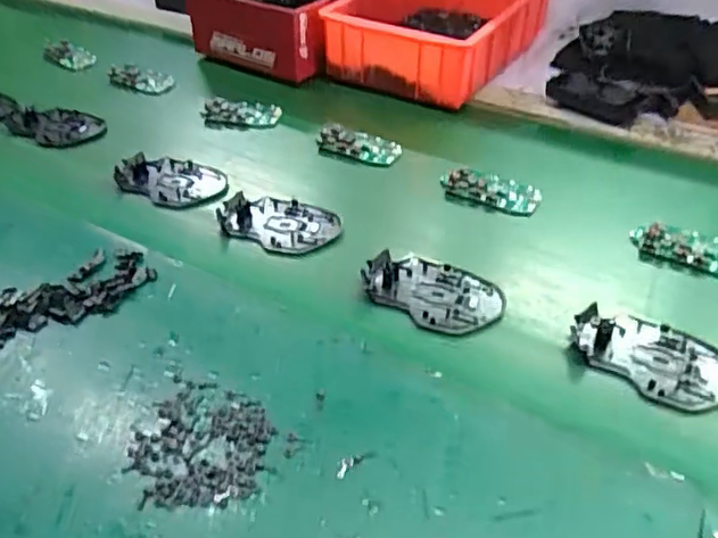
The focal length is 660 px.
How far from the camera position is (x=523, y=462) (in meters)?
0.43

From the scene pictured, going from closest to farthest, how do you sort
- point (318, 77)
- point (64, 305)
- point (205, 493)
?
point (205, 493), point (64, 305), point (318, 77)

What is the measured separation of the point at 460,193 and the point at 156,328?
0.32 metres

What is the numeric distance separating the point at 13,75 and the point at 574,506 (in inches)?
43.96

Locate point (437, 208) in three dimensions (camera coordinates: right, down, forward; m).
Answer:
(0.078, -0.060, 0.659)

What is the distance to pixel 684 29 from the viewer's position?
0.87 m

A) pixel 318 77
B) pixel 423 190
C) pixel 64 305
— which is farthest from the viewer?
pixel 318 77

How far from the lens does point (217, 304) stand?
55.6 centimetres

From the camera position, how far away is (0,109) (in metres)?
0.82

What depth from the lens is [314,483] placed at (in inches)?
16.61

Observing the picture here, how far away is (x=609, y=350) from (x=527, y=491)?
5.82 inches

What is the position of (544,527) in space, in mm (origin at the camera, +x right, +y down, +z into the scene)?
(112, 157, 402)

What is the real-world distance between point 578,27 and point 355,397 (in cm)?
71.7

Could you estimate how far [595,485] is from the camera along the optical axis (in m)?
0.42

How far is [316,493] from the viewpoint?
0.42m

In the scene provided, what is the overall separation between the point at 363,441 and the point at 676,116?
0.56 m

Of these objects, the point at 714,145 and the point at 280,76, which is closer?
the point at 714,145

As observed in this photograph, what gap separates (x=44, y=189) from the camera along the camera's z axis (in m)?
0.69

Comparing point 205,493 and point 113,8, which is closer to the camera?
point 205,493

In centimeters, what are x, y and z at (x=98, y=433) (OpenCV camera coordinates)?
(-18.2, 11.5, 46.0)

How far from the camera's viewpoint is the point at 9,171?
0.71 metres

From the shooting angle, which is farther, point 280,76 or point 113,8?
point 113,8

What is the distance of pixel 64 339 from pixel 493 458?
13.42 inches
